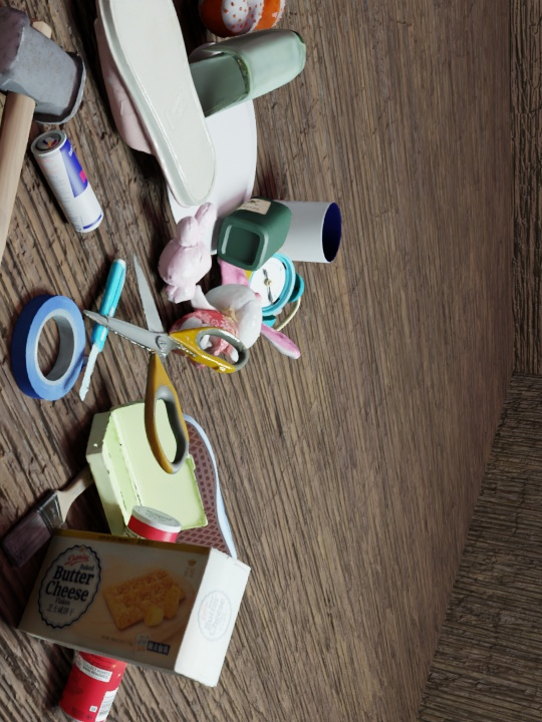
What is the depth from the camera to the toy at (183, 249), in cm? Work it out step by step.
Edges: (205, 202), (199, 308)
Actual size parallel to the image plane ~ 11.4 cm
Size in the image = sqrt((205 - 199)**2 + (308 - 202)**2) = 106 px
Focal length ~ 920 px
Depth = focal length * actual size / size in the image = 920 * 11.4 / 106 = 98.9 cm
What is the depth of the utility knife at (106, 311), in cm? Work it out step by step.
Edges: (121, 258), (83, 400)
Actual size parallel to the image plane ~ 14.1 cm
Size in the image = sqrt((121 - 83)**2 + (400 - 258)**2) = 147 px
Depth = focal length * actual size / size in the image = 920 * 14.1 / 147 = 88.2 cm
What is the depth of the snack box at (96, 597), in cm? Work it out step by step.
Edges: (40, 571), (236, 624)
Actual size parallel to the image plane ~ 18.0 cm
Size in the image = sqrt((236 - 40)**2 + (624 - 571)**2) = 203 px
Depth = focal length * actual size / size in the image = 920 * 18.0 / 203 = 81.6 cm
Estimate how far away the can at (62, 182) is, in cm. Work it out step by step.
Edges: (43, 133), (95, 230)
Actual size parallel to the image plane ~ 9.7 cm
Size in the image = sqrt((95 - 43)**2 + (230 - 133)**2) = 110 px
Depth = focal length * actual size / size in the image = 920 * 9.7 / 110 = 81.1 cm
